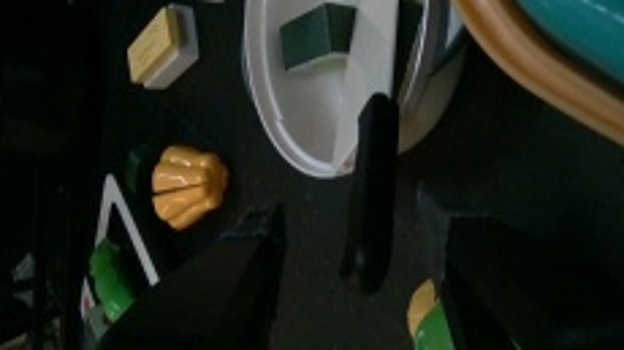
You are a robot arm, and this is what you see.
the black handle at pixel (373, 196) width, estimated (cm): 1.4
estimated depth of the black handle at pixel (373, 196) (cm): 13.4
